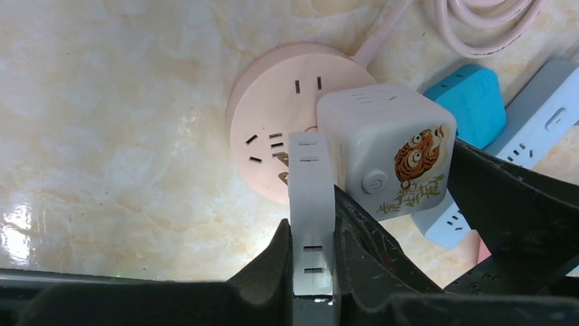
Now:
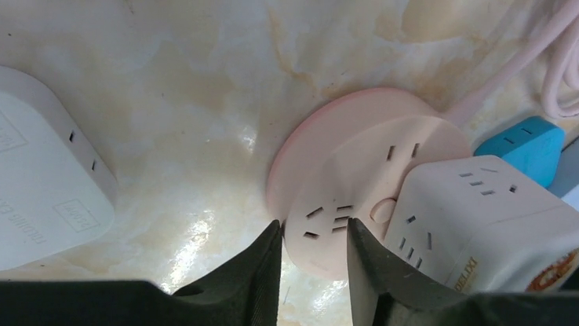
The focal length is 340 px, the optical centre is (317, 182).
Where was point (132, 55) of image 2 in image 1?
[133, 51]
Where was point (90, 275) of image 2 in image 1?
[131, 213]
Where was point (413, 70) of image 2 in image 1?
[333, 37]
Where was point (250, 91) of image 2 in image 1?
[213, 67]
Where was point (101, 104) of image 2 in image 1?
[121, 85]
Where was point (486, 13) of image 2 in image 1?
out of view
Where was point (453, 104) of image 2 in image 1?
[381, 61]
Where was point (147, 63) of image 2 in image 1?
[143, 55]
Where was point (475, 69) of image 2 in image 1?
[389, 30]
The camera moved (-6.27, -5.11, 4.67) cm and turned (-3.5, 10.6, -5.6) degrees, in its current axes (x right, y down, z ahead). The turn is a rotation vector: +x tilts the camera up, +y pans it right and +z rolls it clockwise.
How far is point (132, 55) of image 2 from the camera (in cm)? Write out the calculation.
Match in image 1: (133, 51)
Lens distortion: small
Without the rotation = (133, 51) rotated by (3.5, -10.6, 5.6) degrees = (52, -16)
Disparity in x = 52 − 132 = -80 px
Pixels from centre = 52 − 317 = -265 px
Depth = (focal length × move right − pixels from centre × move ahead) / disparity = (340 × (-6.27) − (-265) × 4.67) / (-80) = (-2131.8 − (-1237.55)) / (-80) = -894.25 / (-80) = 11.2 cm
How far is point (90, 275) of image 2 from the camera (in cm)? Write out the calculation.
Match in image 1: (131, 213)
Lens distortion: small
Without the rotation = (131, 213) rotated by (3.5, -10.6, 5.6) degrees = (38, 171)
Disparity in y = 171 − 275 = -104 px
Pixels from centre = 171 − 182 = -11 px
Depth = (focal length × move down − pixels from centre × move ahead) / disparity = (340 × (-5.11) − (-11) × 4.67) / (-104) = (-1737.4 − (-51.37)) / (-104) = -1686.03 / (-104) = 16.2 cm
